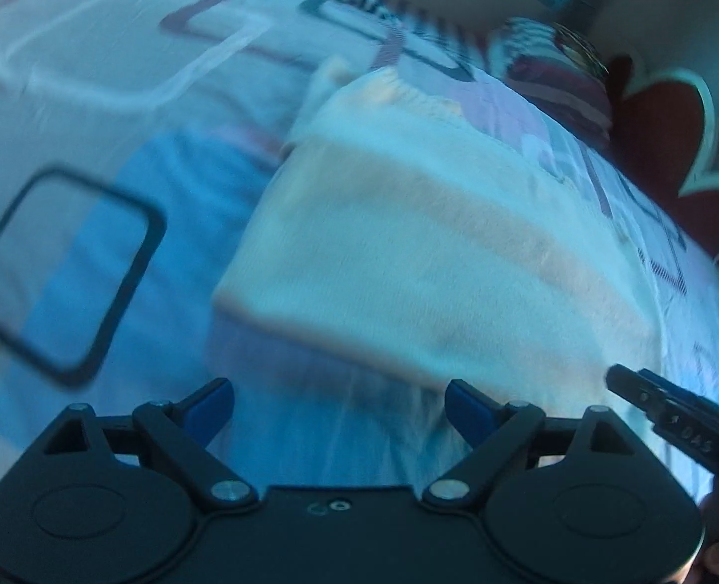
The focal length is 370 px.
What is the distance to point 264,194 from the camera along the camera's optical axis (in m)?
0.20

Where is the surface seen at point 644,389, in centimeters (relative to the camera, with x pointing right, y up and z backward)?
(18.3, -6.1, -18.0)

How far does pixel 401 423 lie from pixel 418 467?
0.02 m

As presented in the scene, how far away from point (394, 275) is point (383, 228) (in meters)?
0.03

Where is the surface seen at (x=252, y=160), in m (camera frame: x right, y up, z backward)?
(-0.068, 0.084, -0.220)

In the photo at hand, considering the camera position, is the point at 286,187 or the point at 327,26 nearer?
the point at 286,187

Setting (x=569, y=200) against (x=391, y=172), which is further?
(x=569, y=200)

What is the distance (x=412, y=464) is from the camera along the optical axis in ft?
0.55

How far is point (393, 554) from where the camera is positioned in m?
0.05

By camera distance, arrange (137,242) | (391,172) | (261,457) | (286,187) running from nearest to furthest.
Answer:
(261,457) → (137,242) → (286,187) → (391,172)

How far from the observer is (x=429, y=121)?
1.002 ft

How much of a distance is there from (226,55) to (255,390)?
11.70 inches

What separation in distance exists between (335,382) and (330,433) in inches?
0.98

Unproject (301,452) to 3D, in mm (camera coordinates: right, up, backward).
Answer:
(-25, -71, -153)

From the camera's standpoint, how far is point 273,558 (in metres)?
0.04

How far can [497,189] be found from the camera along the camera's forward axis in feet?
0.94

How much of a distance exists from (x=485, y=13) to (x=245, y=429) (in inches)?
82.61

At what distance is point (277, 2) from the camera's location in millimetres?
372

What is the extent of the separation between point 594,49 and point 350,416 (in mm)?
1918

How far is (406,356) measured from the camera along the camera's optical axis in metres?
0.19

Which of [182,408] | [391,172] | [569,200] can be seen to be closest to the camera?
[182,408]

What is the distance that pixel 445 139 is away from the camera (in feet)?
0.97
